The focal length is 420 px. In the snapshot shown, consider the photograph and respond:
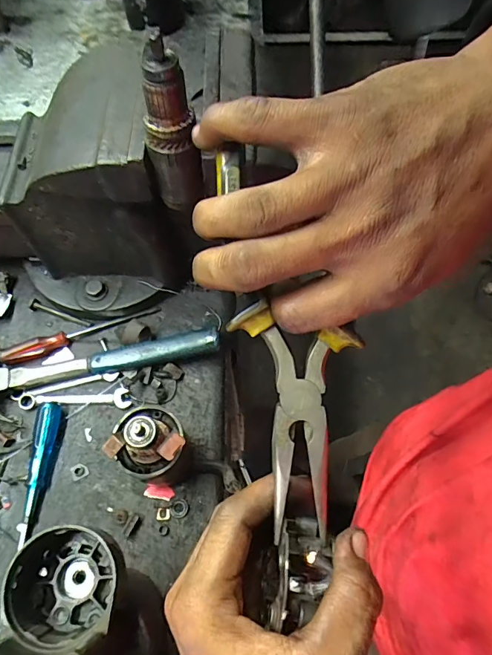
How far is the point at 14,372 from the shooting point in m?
0.554

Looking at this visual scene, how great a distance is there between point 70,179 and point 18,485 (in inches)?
14.79

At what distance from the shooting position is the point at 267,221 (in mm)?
162

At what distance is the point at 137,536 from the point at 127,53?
1.821 feet

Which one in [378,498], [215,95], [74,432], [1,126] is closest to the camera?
[215,95]

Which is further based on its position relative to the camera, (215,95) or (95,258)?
(95,258)

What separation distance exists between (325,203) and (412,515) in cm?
33.6

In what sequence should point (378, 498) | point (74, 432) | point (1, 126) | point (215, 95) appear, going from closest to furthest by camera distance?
point (215, 95)
point (378, 498)
point (74, 432)
point (1, 126)

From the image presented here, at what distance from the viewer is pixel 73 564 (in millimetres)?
342

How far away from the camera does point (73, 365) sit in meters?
0.561

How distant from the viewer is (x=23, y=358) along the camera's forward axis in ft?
1.901

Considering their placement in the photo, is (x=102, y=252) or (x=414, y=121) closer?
(x=414, y=121)

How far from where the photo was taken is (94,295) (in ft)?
1.929

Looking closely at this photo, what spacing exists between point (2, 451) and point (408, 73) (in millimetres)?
586

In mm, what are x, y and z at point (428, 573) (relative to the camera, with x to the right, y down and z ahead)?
(157, 213, 358)

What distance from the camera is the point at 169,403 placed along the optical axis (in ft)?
1.843

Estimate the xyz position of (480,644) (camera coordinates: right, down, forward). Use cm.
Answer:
(17.1, 23.1, 30.1)

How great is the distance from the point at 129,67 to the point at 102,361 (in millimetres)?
345

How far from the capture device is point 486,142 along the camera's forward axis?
0.163 meters

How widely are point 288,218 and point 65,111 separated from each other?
0.398 meters

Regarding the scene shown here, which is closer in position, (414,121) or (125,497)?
(414,121)

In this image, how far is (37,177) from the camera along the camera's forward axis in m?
0.422

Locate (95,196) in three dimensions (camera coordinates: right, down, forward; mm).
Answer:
(-156, -135, 434)
